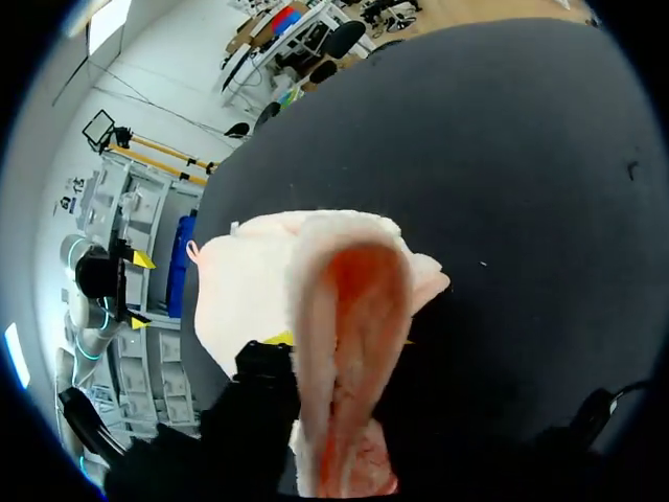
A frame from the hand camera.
[INFO] the point at <440, 296>-the point at <206, 384> closer to camera: The point at <440, 296>.
[INFO] the point at <215, 379> z-depth: 12 in.
[INFO] far object the point at <371, 158> vs the point at <317, 175>: The point at <317, 175>.
[INFO] nearest pick (the point at <280, 153>, the point at <233, 202>): The point at <280, 153>.
[INFO] straight-line distance the point at <233, 202> to the point at <280, 153>: 6 in.
